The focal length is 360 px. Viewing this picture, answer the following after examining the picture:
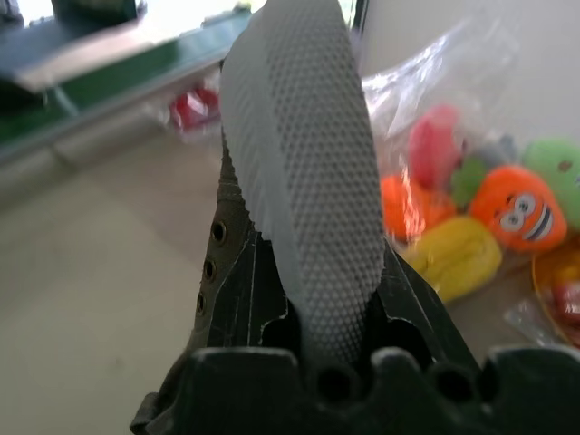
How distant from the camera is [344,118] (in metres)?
0.06

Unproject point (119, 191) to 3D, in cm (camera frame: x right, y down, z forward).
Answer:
(-17.5, -2.7, 37.4)

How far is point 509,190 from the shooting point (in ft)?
1.01

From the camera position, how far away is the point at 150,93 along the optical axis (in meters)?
0.43

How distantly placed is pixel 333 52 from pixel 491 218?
0.30m

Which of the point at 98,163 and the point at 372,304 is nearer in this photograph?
the point at 372,304

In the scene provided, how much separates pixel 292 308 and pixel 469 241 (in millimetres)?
289

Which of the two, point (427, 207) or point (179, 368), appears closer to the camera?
point (179, 368)

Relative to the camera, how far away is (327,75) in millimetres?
64

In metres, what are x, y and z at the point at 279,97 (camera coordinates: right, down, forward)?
(-0.001, -0.021, 0.063)

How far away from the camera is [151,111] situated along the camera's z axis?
455 mm

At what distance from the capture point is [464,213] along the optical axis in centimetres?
32.2

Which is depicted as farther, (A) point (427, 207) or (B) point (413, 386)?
(A) point (427, 207)

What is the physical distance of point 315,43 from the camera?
0.07 metres

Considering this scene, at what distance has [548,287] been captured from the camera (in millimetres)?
311

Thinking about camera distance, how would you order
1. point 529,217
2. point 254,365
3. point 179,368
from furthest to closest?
point 529,217 > point 179,368 > point 254,365

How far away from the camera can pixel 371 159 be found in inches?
2.48

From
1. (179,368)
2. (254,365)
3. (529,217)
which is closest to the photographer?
(254,365)

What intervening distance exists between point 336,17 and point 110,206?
0.35 metres

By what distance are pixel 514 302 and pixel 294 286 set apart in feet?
1.08

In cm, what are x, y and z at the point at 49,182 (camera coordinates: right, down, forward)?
(-25.1, -3.7, 37.7)
